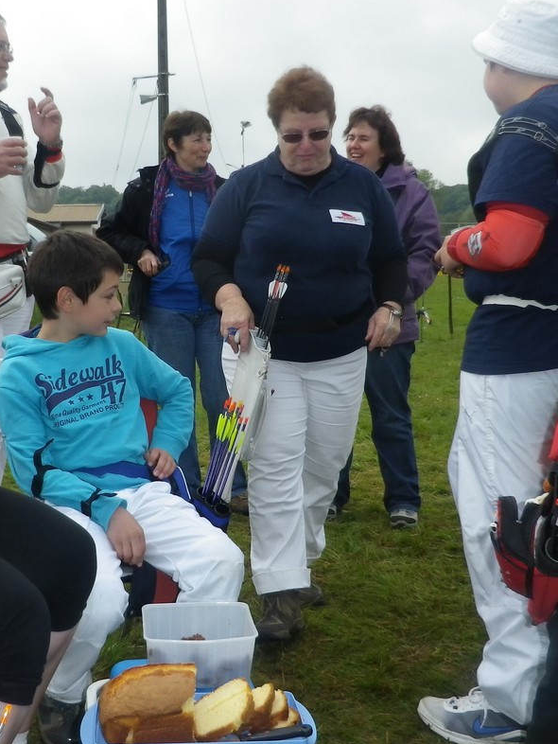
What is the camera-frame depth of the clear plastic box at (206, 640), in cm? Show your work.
Edges: (143, 634), (257, 634)
True size across the view ≈ 26.3 cm
Size in pixels = 257 - 143 = 114 px
Focal length ≈ 860 px
Distance from the camera = focal length * true size / size in pixels = 860 * 26.3 / 114 = 198.4 cm
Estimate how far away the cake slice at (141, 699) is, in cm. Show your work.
Edges: (98, 702), (194, 702)
True size across the view ≈ 18.3 cm
Size in pixels = 194 - 98 = 96 px
Distance from the camera = focal length * true size / size in pixels = 860 * 18.3 / 96 = 163.9 cm
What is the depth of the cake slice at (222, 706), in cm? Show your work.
Edges: (193, 727), (251, 696)
True size across the view ≈ 12.8 cm
Size in pixels = sqrt((251 - 193)^2 + (727 - 696)^2) = 66 px
Distance from the camera = focal length * true size / size in pixels = 860 * 12.8 / 66 = 166.8 cm
